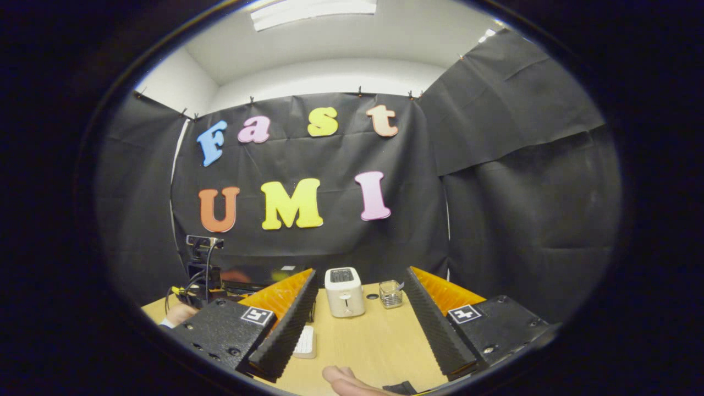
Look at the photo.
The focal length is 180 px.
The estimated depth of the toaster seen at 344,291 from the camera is 21.3 inches.
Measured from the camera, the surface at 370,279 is 38.9 inches away.
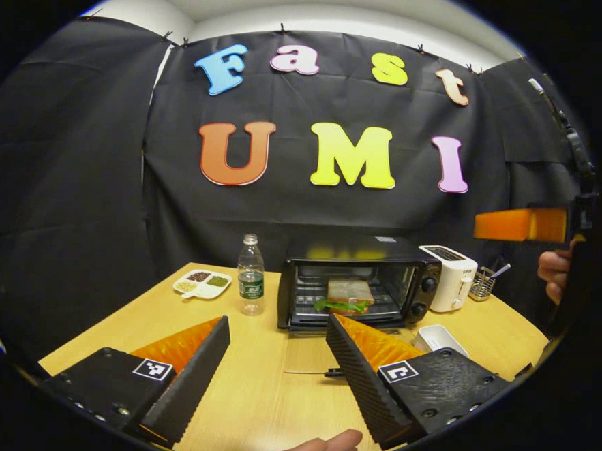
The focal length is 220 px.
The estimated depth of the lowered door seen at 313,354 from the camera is 13.7 inches.
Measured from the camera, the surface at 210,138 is 29.3 inches away.
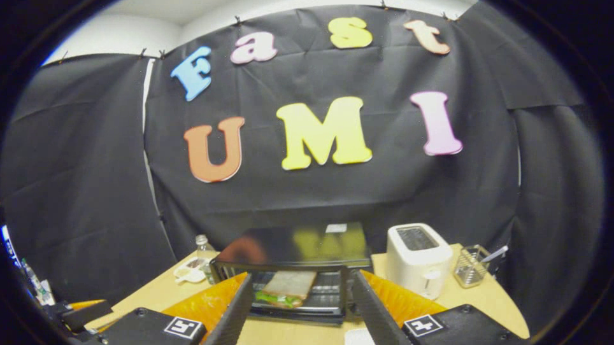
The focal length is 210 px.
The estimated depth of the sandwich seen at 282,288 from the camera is 16.8 inches.
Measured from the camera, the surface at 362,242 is 17.1 inches away.
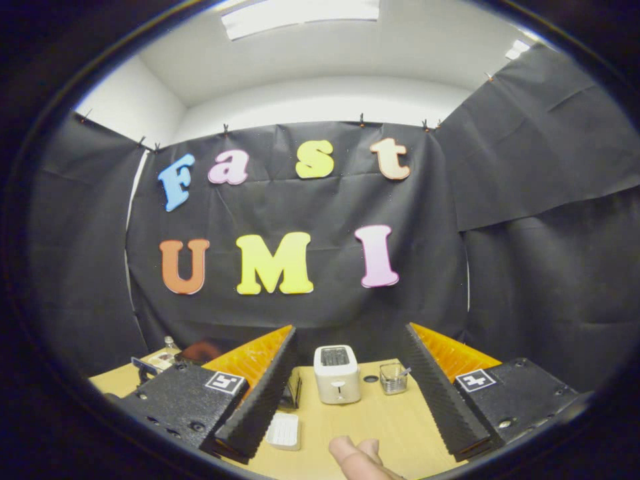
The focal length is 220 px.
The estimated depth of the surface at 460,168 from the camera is 34.9 inches.
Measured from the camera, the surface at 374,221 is 40.5 inches away.
